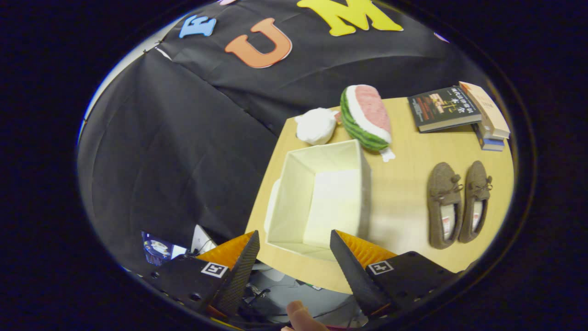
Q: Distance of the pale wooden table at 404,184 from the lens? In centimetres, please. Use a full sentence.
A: Measured from the camera, the pale wooden table at 404,184 is 32.0 centimetres away.
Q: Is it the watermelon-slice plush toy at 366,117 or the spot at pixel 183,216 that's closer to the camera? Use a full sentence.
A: Of the spot at pixel 183,216 and the watermelon-slice plush toy at 366,117, the one nearer the lens is the watermelon-slice plush toy at 366,117.
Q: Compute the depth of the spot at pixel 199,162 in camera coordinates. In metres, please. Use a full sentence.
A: The estimated depth of the spot at pixel 199,162 from the camera is 0.819 metres.
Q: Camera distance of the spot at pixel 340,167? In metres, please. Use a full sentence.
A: The spot at pixel 340,167 lies at roughly 0.428 metres from the camera.
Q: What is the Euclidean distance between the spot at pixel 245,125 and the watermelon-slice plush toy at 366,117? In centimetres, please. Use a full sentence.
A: A straight line from the spot at pixel 245,125 to the watermelon-slice plush toy at 366,117 would be 81.7 centimetres long.
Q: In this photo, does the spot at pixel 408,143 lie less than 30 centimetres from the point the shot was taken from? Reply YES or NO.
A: NO
